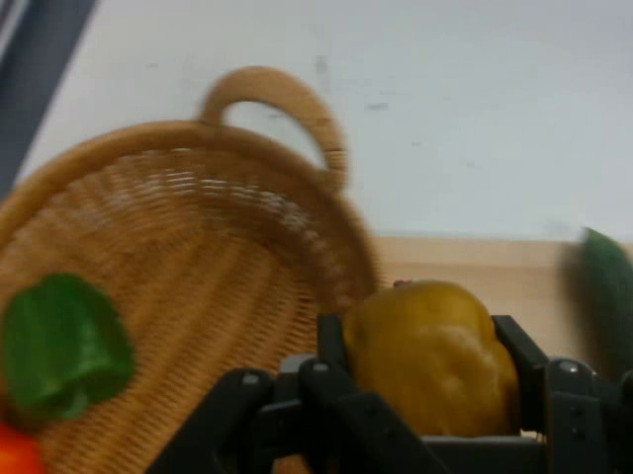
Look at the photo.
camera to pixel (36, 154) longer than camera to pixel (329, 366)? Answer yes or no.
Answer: Yes
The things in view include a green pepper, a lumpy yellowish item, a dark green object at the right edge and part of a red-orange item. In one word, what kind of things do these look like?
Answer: produce
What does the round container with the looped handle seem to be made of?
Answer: woven wicker
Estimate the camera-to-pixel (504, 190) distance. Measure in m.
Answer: 0.466
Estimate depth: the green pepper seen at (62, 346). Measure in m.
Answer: 0.350
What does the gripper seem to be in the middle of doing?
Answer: moving produce
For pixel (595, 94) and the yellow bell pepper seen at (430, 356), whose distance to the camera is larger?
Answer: pixel (595, 94)
